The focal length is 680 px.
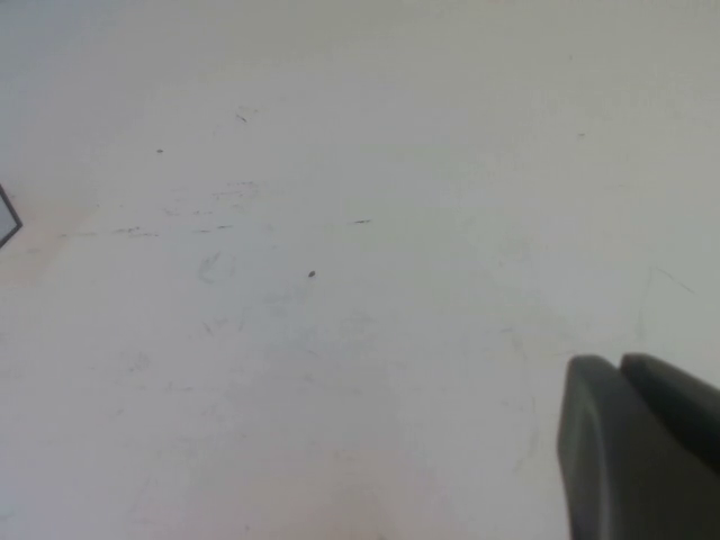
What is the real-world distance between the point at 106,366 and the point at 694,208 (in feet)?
1.06

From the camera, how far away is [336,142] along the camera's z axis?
1.588ft

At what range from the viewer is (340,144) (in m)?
0.48

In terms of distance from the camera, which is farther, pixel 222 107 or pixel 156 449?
pixel 222 107

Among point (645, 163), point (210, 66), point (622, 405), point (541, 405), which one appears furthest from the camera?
point (210, 66)

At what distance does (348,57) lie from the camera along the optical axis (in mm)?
589

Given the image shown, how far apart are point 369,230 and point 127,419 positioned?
169 millimetres

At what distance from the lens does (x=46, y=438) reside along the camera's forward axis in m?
0.31

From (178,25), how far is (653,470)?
0.71m

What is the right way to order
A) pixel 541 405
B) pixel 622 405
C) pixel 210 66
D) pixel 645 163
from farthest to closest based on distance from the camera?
pixel 210 66
pixel 645 163
pixel 541 405
pixel 622 405

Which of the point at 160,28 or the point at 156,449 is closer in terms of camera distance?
the point at 156,449

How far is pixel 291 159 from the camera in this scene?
1.557 ft

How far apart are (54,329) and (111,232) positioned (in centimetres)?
8.6

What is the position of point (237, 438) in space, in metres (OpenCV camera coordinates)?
(-0.053, 0.067, 0.300)

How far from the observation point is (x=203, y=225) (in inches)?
16.81

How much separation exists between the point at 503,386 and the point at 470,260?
0.09m

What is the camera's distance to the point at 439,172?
438 millimetres

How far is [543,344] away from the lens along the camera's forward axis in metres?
0.32

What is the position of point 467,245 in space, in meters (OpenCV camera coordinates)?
(0.061, -0.022, 0.379)

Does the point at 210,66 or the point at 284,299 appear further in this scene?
the point at 210,66

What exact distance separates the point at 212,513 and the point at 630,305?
0.21m

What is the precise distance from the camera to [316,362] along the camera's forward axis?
32.7 cm

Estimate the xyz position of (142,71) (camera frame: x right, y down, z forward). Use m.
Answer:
(-0.194, -0.192, 0.619)
